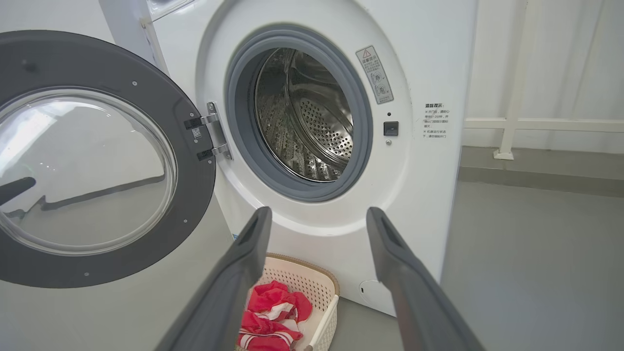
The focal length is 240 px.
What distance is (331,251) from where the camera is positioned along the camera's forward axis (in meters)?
0.52

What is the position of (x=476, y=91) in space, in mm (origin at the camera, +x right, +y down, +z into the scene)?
(639, -319, 895)

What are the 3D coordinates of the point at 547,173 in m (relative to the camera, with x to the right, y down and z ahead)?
(0.851, -0.002, 0.818)

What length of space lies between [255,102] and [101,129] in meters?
0.29

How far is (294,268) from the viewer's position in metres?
0.59

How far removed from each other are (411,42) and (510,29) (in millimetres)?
817

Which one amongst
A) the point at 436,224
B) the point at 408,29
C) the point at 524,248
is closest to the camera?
the point at 408,29

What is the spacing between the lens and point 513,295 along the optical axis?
1.763 feet

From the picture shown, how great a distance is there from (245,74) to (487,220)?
0.84m

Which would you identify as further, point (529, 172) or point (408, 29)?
point (529, 172)

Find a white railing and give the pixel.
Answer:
[511,121]

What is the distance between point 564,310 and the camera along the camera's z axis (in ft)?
1.58

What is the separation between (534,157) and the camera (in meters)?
0.91

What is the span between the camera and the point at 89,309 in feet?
2.26

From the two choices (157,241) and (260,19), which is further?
(157,241)

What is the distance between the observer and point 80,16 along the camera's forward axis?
115.6cm

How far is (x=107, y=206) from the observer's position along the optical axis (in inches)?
16.77

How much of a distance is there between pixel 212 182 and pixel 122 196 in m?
0.17
